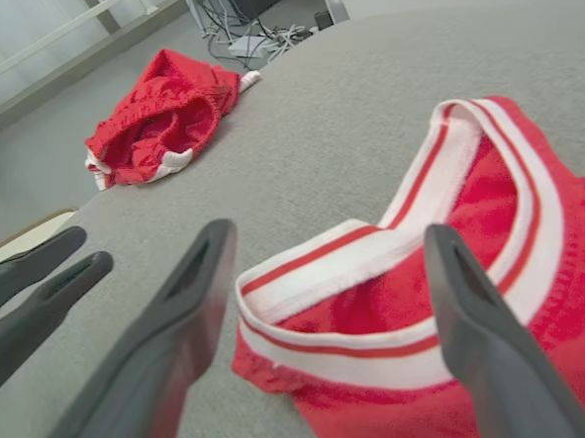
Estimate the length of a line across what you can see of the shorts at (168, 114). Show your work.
Physical size ≈ 15.0 cm
Endpoints: (108, 188), (209, 65)
Apparent size = √((209 - 108)² + (188 - 65)²) = 159 px
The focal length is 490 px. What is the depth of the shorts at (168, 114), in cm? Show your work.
Depth = focal length × physical size / apparent size = 490 × 15.0 / 159 = 46.2 cm
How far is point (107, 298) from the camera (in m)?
0.30
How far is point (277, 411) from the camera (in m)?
0.20
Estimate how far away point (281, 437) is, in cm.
18.9
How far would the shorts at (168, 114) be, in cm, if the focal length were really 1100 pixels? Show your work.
Depth = focal length × physical size / apparent size = 1100 × 15.0 / 159 = 103.8 cm
